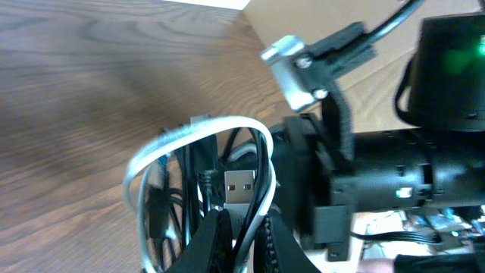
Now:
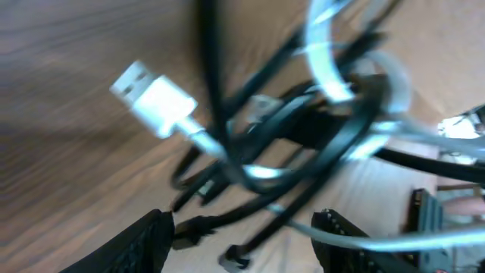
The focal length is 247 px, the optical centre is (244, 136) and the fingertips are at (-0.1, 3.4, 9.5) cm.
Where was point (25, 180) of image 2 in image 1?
out of view
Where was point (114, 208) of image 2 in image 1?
[42, 246]
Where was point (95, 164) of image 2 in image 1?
[39, 196]
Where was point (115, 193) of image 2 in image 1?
[49, 230]
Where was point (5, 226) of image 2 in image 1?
out of view
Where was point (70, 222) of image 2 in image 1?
out of view
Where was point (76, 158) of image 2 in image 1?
[24, 184]
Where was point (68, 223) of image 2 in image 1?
out of view
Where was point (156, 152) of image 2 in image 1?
[105, 195]
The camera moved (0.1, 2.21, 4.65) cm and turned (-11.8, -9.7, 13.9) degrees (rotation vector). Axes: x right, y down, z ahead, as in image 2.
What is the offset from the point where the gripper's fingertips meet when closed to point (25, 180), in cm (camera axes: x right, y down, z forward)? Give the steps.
In image 1: out of view, so can't triangulate
Depth ≈ 23.2 cm
Right of the camera ≈ -20.9 cm
Down from the camera ≈ 4.2 cm
From the fingertips = (right, down, depth) - fingertips = (-20.9, 4.2, 23.2) - (-0.1, 3.4, 9.5) = (-20.8, 0.8, 13.7) cm
Between the fingers? no
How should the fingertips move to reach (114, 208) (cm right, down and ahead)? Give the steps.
In image 1: (42, 246)
Lens distortion: small
With the camera's turn undone = (42, 246) rotated by (11.8, 9.7, -13.9) degrees = (135, 214)
Disparity in x = 135 - 114 = 21 px
Pixels from centre = 135 - 244 = -109 px
Depth = (focal length × move right - pixels from centre × move ahead) / disparity = (247 × 0.1 - (-109) × 4.65) / 21 = (24.7 - (-506.85)) / 21 = 531.55 / 21 = 25.3 cm
Right of the camera = (x - centre x) × depth / focal length = (114 - 244) × 25.3 / 247 = -13.3 cm
Down from the camera = (y - centre y) × depth / focal length = (208 - 136) × 25.3 / 247 = 7.4 cm
From the fingertips = (right, down, depth) - fingertips = (-13.3, 7.4, 25.3) - (-0.1, 3.4, 9.5) = (-13.2, 4.0, 15.8) cm
Between the fingers? no
